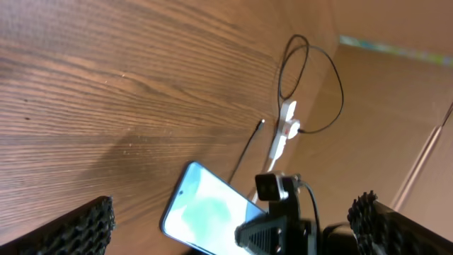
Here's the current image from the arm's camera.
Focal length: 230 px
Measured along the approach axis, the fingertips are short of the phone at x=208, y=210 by 10.9 centimetres.
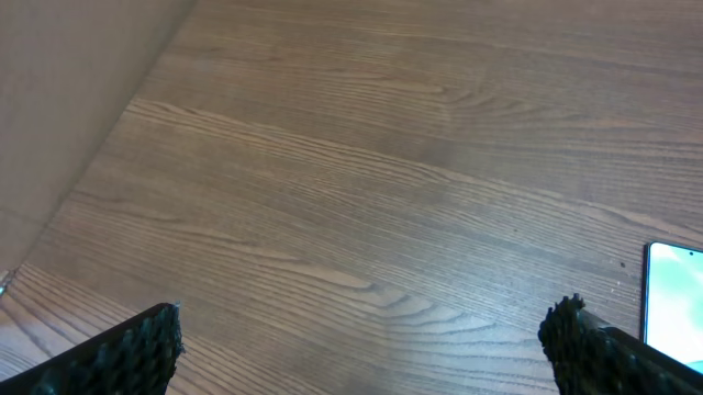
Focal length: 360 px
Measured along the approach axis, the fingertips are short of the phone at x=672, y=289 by 20.7 centimetres.
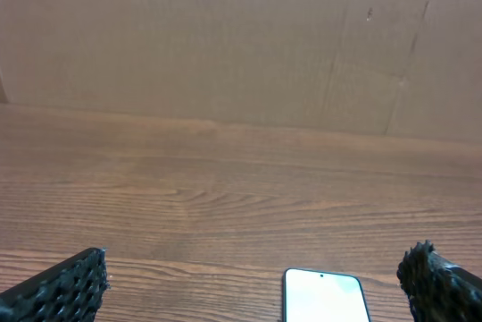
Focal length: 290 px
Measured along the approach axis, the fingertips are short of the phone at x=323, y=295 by 11.7 centimetres.
